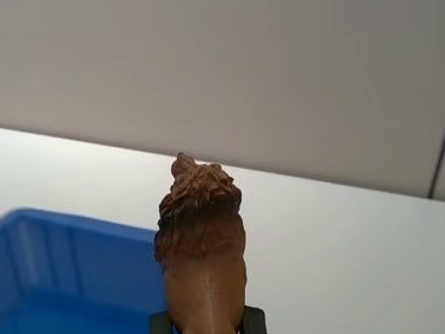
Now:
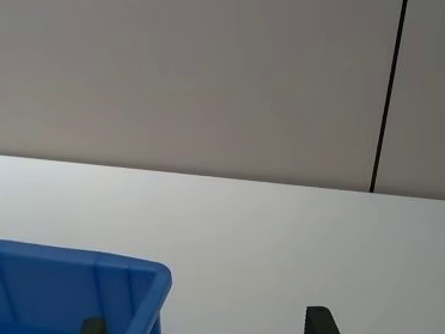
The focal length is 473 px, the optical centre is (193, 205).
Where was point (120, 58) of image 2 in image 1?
[187, 49]
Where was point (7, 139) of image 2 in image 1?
[71, 123]
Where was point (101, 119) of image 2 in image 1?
[163, 108]
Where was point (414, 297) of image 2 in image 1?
out of view
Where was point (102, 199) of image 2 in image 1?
[161, 186]
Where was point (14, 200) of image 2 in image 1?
[77, 181]
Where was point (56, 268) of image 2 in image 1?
[126, 246]
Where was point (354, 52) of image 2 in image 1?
[425, 54]
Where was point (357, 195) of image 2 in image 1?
[415, 199]
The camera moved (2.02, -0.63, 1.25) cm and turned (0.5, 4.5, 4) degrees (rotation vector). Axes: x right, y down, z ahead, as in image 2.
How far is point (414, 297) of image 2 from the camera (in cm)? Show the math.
Same point in image 1: out of view, so can't triangulate
Estimated depth ≈ 37.3 cm
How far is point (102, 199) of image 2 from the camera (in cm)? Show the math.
Same point in image 1: (161, 186)
Lens distortion: small
Corrected for the turn = (161, 186) rotated by (-0.5, -4.5, -4) degrees = (122, 194)
Shift in x = 122 - 102 = 20 px
Pixels from centre = 122 - 193 = -71 px
Depth = (focal length × move right - pixels from centre × move ahead) / shift = (473 × 2.02 - (-71) × 1.25) / 20 = (955.46 - (-88.75)) / 20 = 1044.21 / 20 = 52.2 cm
